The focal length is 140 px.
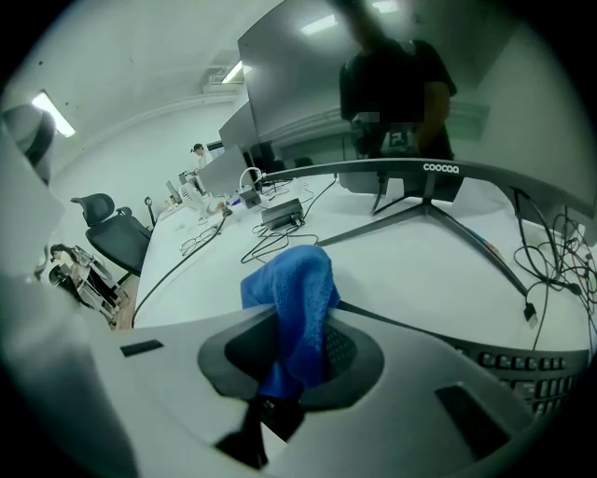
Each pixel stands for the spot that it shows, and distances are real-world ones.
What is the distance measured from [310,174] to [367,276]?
184mm

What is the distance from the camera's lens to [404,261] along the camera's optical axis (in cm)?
16.2

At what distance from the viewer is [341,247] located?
0.722 feet

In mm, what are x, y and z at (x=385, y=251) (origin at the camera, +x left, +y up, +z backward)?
(-129, -23, -186)

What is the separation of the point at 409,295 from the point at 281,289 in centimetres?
14.4

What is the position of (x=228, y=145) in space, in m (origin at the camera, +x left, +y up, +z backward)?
(0.457, 0.600, -0.783)

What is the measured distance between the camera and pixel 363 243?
0.214 meters

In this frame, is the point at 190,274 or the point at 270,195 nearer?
the point at 190,274

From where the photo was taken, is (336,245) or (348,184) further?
(348,184)

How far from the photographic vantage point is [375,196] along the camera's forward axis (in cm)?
33.6

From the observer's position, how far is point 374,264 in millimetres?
175

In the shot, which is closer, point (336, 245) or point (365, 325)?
point (365, 325)

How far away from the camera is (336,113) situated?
6.06 inches

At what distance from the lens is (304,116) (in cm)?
18.1

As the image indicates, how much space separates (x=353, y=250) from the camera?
0.208m

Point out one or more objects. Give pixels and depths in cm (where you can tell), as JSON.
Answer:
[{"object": "cloth", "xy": [291, 286], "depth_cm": 9.3}, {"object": "keyboard", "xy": [528, 369]}]

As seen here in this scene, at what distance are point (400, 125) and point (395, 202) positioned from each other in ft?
0.628

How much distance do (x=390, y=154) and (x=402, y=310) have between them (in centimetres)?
18.2
